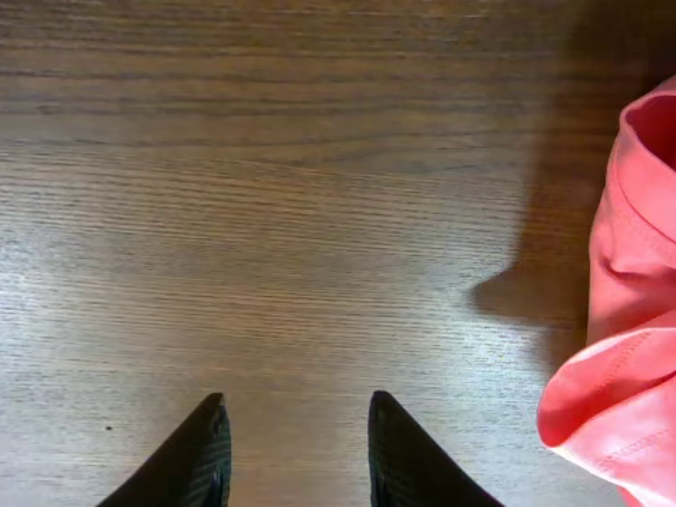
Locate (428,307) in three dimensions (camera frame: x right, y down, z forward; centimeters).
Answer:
(3.6, 2.2, 18.9)

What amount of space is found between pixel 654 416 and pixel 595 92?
0.355 feet

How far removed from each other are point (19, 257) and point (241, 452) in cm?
14.0

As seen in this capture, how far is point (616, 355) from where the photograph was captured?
160 mm

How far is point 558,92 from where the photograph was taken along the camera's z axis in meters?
0.148

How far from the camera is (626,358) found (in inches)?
6.24

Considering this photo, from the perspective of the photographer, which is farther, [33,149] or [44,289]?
[44,289]

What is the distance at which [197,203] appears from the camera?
0.157 metres

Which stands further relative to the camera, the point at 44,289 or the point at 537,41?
the point at 44,289

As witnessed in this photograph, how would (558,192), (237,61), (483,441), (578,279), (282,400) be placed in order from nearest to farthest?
(237,61), (558,192), (578,279), (282,400), (483,441)

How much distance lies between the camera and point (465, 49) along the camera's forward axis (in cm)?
13.9

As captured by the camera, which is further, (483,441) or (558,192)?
(483,441)

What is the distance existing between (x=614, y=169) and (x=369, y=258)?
83 mm

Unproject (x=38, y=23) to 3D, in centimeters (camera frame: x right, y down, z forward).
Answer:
(-8.7, -6.7, 12.5)

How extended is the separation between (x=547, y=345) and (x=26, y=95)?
0.219m

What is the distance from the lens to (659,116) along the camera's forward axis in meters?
0.137

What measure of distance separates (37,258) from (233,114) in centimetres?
9.5

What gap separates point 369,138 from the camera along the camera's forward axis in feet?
0.494

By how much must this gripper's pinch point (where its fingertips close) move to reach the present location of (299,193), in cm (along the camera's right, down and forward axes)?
(-0.5, -5.5, 6.4)

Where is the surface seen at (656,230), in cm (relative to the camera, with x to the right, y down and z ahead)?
(9.5, -0.7, 14.3)

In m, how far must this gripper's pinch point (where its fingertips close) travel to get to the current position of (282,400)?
0.123

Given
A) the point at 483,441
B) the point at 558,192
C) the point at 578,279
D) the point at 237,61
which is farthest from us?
the point at 483,441

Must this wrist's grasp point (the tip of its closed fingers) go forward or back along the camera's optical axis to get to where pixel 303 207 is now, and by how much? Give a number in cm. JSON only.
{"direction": "forward", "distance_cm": 6.7}

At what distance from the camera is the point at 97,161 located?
0.147 metres

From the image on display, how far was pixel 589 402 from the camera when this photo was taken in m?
0.172

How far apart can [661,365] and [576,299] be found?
4.2cm

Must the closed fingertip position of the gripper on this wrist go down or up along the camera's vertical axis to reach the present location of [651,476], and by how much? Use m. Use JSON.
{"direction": "down", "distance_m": 0.044}
